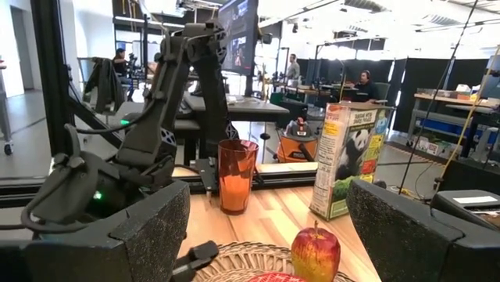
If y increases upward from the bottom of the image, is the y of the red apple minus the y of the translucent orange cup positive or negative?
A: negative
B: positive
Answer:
A
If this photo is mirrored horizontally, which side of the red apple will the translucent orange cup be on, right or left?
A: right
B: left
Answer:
A
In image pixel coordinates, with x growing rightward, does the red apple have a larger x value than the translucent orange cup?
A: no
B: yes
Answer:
B
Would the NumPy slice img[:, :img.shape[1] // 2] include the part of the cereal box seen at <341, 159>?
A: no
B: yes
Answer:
A
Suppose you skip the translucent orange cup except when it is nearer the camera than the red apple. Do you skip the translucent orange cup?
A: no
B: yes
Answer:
B
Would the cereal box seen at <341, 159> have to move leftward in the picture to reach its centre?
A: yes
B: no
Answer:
A
